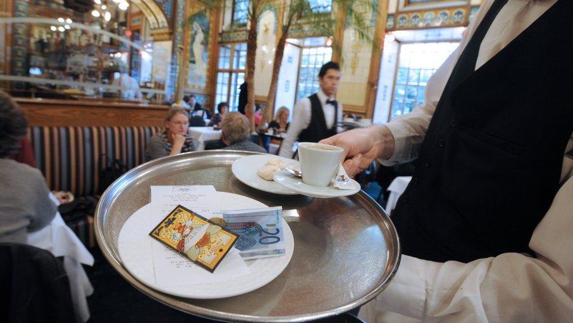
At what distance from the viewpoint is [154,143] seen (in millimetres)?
3205

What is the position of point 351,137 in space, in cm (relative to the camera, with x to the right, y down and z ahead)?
(19, -7, 93)

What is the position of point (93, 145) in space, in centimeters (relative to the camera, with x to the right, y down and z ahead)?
(-189, -15, 314)

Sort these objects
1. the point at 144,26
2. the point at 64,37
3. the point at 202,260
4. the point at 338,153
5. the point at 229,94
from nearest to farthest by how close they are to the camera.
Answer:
the point at 202,260 → the point at 338,153 → the point at 64,37 → the point at 144,26 → the point at 229,94

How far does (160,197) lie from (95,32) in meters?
4.25

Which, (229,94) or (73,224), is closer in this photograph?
(73,224)

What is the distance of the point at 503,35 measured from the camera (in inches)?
27.5

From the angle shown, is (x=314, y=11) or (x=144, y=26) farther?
(x=144, y=26)

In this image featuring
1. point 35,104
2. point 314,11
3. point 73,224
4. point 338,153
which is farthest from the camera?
point 314,11

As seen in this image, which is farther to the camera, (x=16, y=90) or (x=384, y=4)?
(x=384, y=4)

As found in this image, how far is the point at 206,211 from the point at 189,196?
8 centimetres

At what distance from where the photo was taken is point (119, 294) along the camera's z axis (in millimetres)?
2302

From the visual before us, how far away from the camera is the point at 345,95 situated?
8.91 meters

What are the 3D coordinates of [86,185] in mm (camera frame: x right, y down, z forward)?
(-1919, 228, 3088)

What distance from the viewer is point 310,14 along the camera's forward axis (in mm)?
6209

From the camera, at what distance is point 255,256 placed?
57cm

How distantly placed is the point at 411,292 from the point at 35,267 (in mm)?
1231

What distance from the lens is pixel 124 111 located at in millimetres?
3570

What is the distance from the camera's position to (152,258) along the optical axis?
0.52 m

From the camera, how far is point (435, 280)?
1.91ft

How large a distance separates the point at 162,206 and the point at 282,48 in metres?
6.28

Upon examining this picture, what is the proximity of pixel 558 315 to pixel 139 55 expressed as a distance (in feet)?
17.0

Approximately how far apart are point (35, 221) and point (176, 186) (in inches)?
52.8
